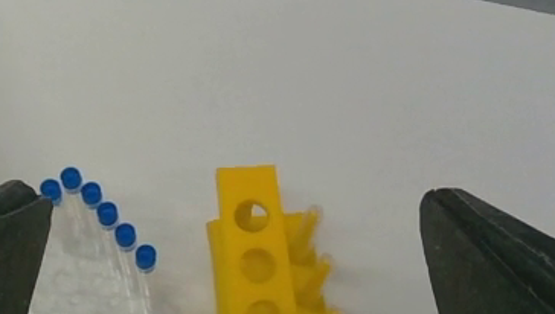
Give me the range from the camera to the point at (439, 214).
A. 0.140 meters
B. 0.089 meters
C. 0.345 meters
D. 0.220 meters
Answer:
A.
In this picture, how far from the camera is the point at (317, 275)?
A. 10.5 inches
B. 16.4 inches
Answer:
B.
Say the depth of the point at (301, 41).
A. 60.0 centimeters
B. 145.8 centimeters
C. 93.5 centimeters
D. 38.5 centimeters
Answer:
A.
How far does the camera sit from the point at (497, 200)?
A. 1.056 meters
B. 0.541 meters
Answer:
B.
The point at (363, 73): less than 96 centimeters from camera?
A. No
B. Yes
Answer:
B.
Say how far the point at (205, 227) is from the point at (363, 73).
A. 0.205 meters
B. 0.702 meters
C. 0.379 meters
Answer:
A.
